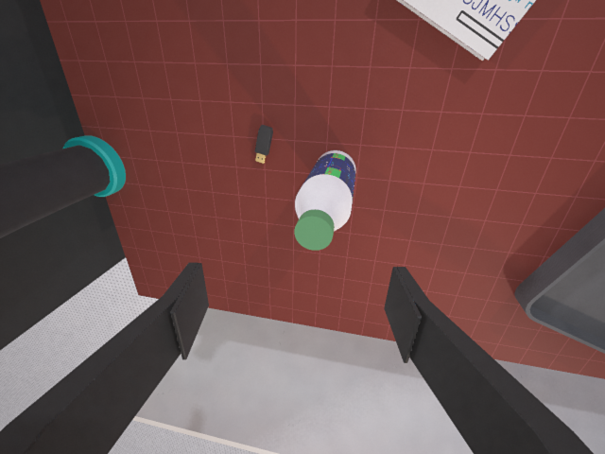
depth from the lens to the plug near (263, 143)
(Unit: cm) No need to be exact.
35 cm
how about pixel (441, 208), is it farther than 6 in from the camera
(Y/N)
Y
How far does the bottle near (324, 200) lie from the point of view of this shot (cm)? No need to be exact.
23 cm
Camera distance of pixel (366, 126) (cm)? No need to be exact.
33 cm
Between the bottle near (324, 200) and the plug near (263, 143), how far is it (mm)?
162 mm
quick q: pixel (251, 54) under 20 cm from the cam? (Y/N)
N
